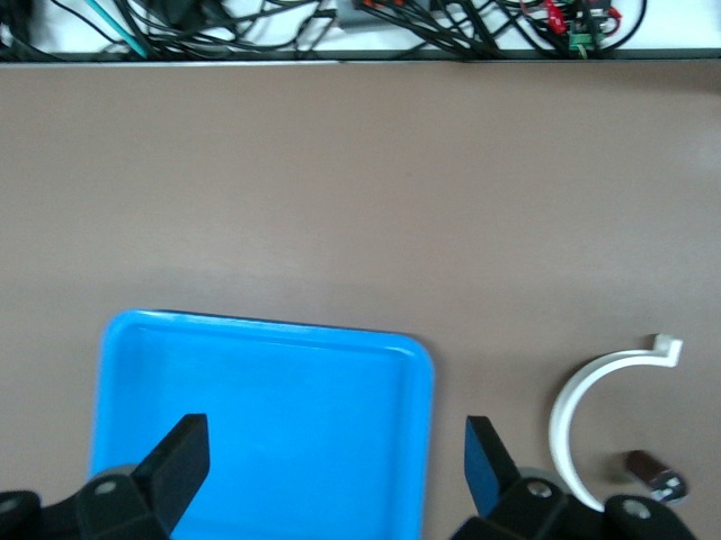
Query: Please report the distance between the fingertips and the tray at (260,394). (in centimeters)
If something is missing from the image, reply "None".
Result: 30.6cm
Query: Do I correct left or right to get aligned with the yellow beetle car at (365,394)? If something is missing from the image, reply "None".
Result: None
